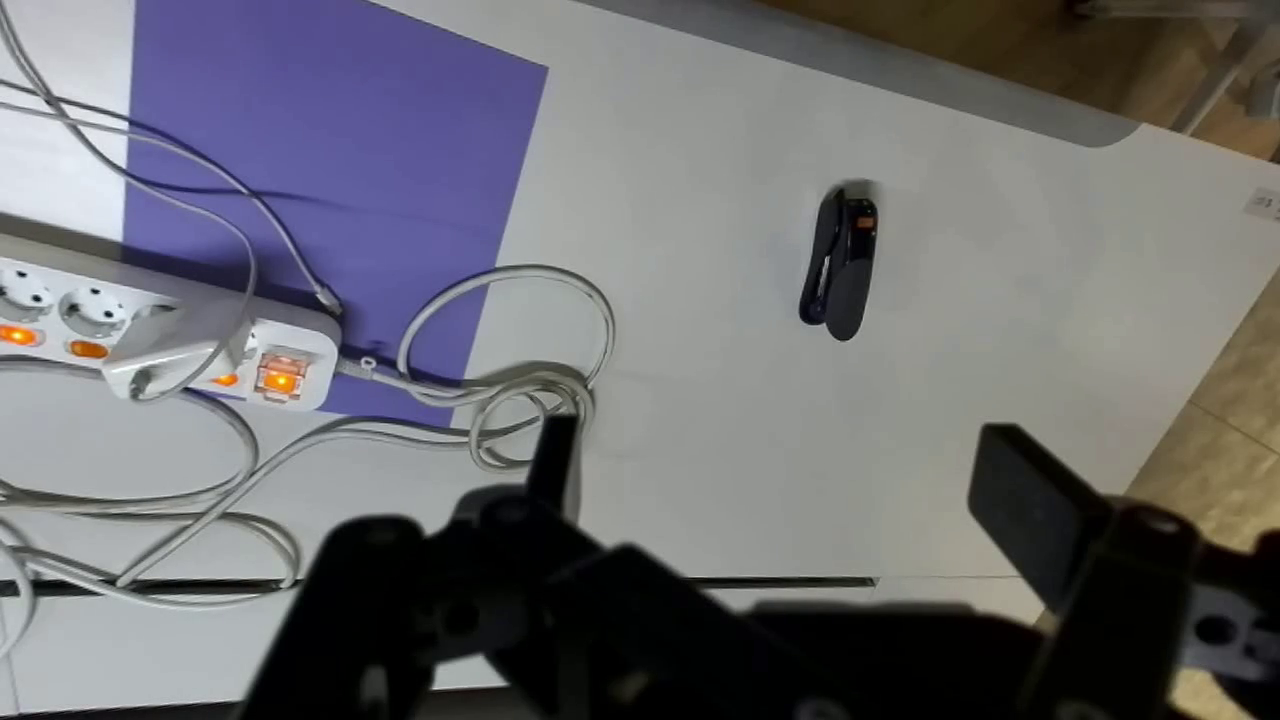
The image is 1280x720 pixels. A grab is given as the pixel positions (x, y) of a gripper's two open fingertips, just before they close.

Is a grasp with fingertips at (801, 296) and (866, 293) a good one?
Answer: Yes

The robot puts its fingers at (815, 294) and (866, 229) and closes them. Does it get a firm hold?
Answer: No

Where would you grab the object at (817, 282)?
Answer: [[799, 279], [873, 281]]

